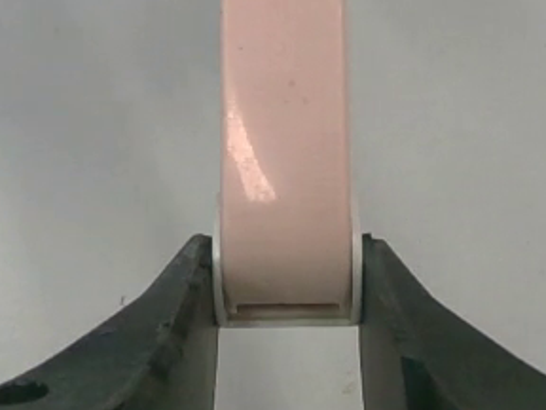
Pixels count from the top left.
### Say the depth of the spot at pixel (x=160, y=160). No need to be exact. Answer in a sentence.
The distance from the camera to the spot at pixel (x=160, y=160) is 34 cm.

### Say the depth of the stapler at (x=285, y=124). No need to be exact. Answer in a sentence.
The distance from the camera to the stapler at (x=285, y=124) is 12 cm.

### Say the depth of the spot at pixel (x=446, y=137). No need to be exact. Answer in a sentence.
The distance from the camera to the spot at pixel (x=446, y=137) is 36 cm.

